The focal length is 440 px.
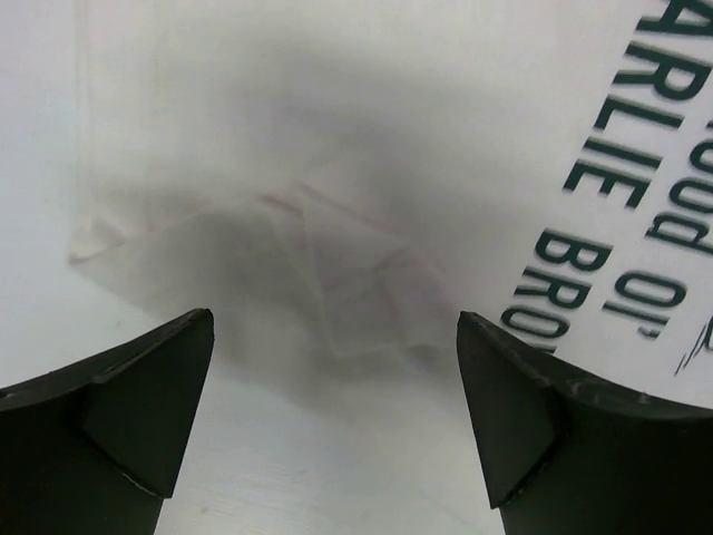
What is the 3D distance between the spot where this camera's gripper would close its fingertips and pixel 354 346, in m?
0.055

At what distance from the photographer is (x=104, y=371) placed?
0.091 meters

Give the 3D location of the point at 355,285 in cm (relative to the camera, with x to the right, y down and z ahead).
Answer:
(0.3, 0.6, 18.8)

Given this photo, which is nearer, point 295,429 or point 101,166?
point 101,166

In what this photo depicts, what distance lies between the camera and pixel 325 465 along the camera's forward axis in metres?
0.235

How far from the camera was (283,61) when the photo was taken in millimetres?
152

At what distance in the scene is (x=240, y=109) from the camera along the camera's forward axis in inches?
6.30

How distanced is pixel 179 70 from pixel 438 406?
0.182 meters

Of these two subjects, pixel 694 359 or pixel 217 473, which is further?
pixel 217 473

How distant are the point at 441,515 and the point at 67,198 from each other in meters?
0.248

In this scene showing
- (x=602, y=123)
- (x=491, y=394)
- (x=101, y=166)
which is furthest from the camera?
(x=101, y=166)

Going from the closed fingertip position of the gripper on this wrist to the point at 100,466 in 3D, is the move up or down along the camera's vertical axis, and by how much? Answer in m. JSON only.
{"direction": "down", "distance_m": 0.021}

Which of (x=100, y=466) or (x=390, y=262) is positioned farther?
(x=390, y=262)

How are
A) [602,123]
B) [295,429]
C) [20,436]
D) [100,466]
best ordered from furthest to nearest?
1. [295,429]
2. [602,123]
3. [100,466]
4. [20,436]

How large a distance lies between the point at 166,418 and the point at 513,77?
0.499ft

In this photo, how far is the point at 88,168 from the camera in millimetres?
174

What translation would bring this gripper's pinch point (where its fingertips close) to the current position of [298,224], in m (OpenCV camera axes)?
(-0.015, -0.036, 0.028)

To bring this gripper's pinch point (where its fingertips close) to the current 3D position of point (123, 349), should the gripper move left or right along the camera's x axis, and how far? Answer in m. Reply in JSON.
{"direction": "left", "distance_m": 0.049}

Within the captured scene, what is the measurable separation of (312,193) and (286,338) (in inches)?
2.75

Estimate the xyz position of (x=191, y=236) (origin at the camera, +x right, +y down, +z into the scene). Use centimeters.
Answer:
(-6.6, -1.5, 18.4)

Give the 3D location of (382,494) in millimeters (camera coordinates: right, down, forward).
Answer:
(19, 124, 242)

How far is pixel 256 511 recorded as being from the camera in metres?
0.256

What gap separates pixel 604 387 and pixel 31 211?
0.215 metres

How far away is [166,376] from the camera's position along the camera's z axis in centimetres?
11.4

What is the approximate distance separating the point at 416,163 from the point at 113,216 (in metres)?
0.127

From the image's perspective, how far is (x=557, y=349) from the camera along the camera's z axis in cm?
19.4

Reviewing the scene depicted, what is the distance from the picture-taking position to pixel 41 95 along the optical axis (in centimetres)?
16.3
